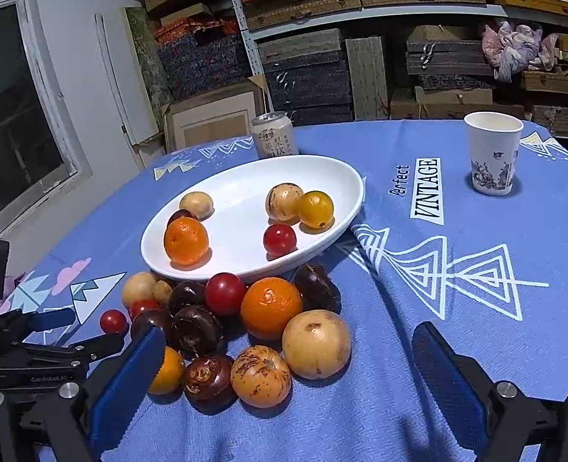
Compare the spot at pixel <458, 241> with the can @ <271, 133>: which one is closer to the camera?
spot at pixel <458, 241>

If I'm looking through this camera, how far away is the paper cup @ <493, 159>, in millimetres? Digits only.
267

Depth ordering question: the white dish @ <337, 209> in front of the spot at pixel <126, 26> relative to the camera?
Yep.

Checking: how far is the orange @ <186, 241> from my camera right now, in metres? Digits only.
0.285

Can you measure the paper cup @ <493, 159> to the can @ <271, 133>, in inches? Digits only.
11.9

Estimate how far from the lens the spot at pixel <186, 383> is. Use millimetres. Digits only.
176

